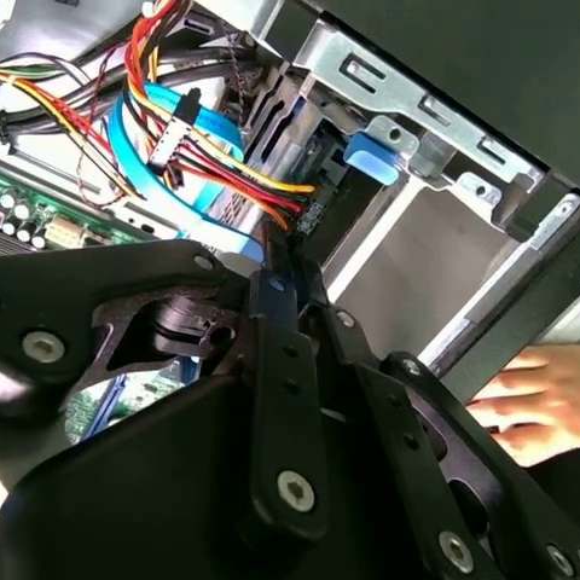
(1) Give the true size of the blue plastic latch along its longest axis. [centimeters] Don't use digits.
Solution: Two centimetres.
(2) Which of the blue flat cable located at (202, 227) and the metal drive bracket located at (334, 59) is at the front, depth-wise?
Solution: The metal drive bracket.
